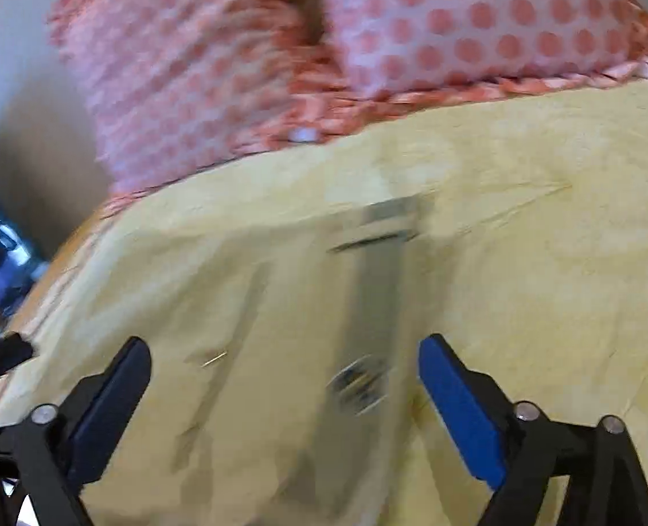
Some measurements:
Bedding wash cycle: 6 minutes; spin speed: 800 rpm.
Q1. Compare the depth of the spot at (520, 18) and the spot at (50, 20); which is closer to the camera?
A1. the spot at (520, 18)

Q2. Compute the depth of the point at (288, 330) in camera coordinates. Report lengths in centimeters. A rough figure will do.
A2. 20 centimeters

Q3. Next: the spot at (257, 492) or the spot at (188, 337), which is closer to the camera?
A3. the spot at (257, 492)

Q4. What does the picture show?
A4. A gripper's two jaws are held over a bed with a yellow cover, a blurry tan item with a grey stripe, and pink polka-dot pillows.

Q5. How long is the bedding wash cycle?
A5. The bedding wash cycle is 6 minutes.

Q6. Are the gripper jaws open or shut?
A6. Open

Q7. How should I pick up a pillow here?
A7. Grip the padded body firmly rather than pulling on the ruffled edge.

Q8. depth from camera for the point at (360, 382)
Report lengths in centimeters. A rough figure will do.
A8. 16 centimeters

